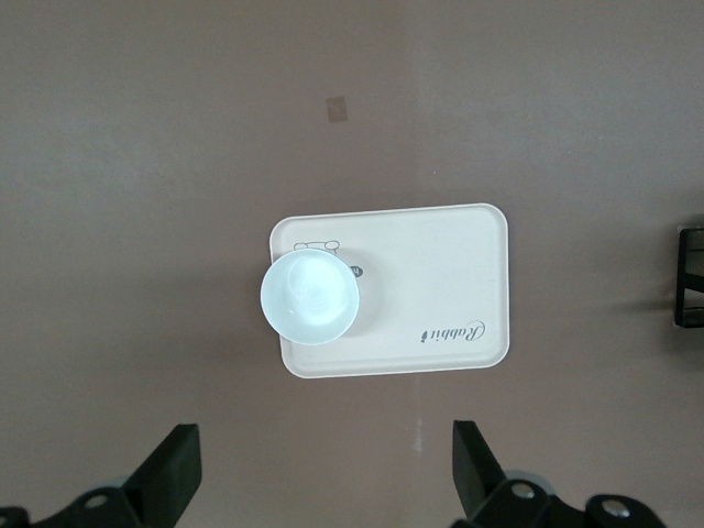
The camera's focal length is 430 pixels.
Q1. How does the arm need to move the fingertips, in the gripper frame, to reach the cup seen at column 309, row 286?
A1. 0.049 metres to the left, 0.005 metres up and 0.389 metres forward.

